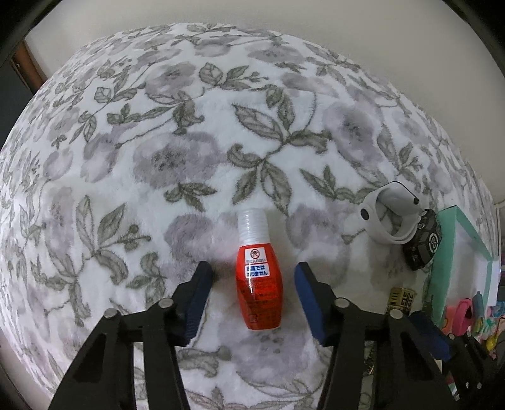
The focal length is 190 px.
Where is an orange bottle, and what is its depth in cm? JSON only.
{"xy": [258, 275], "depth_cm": 10.7}
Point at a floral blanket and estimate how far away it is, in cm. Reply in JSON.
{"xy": [132, 161], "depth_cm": 13.7}
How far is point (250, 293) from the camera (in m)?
0.105
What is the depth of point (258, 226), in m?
0.119
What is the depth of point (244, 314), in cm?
10.8
